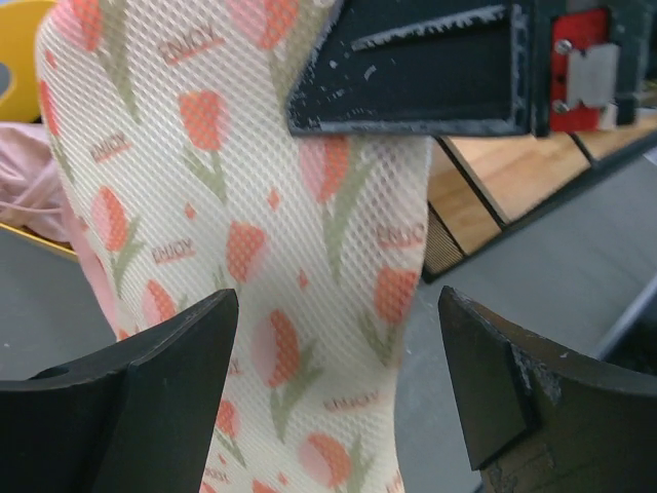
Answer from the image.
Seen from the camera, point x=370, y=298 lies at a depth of thirteen centimetres.
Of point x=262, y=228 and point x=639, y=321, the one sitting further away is point x=639, y=321.
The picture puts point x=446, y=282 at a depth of forty-five centimetres.
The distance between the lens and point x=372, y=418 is fifteen centimetres.
